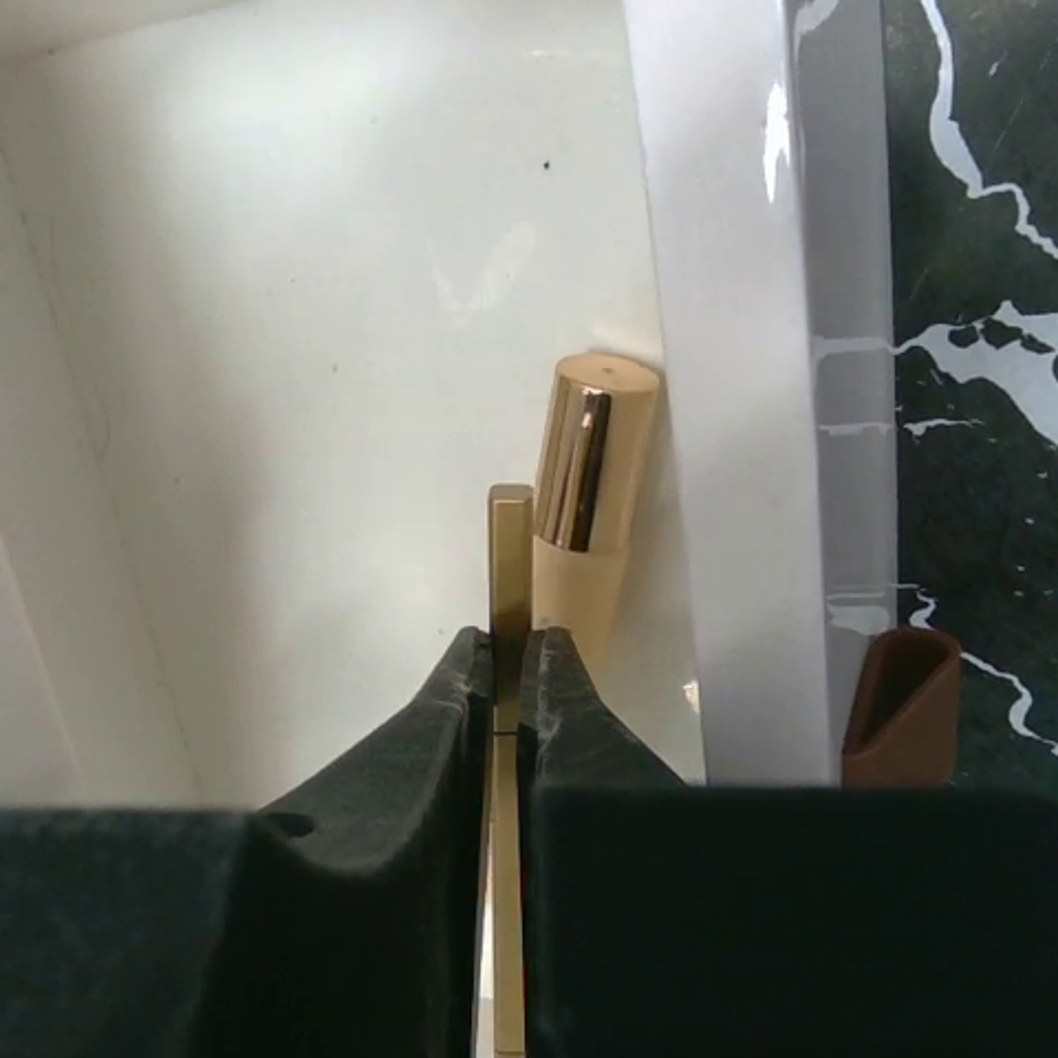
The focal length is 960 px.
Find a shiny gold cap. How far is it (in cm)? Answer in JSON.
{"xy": [602, 408], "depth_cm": 14.9}
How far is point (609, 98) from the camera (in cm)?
15.4
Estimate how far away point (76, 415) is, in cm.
22.3
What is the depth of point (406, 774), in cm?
8.8
